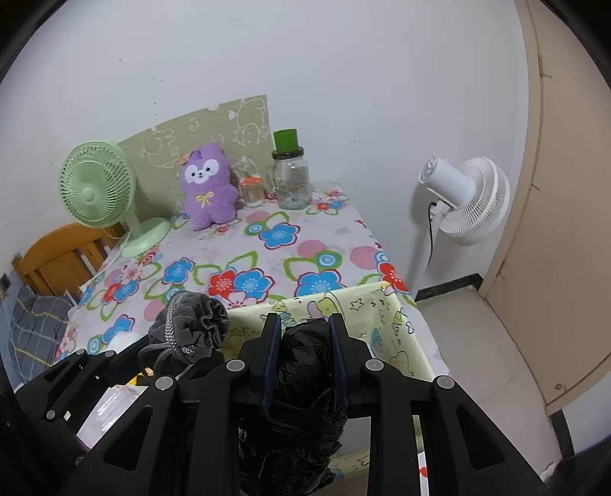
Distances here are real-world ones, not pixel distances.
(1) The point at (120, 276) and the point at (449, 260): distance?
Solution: Approximately 1292 millimetres
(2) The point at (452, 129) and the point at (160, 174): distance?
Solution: Approximately 945 millimetres
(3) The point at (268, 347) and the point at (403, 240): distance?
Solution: Approximately 874 millimetres
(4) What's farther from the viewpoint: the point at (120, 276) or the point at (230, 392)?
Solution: The point at (120, 276)
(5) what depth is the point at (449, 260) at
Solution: Approximately 1000 millimetres
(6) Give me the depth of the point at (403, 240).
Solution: Approximately 858 millimetres
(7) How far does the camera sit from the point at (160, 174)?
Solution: Approximately 568 millimetres
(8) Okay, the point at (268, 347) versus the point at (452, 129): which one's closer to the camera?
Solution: The point at (268, 347)
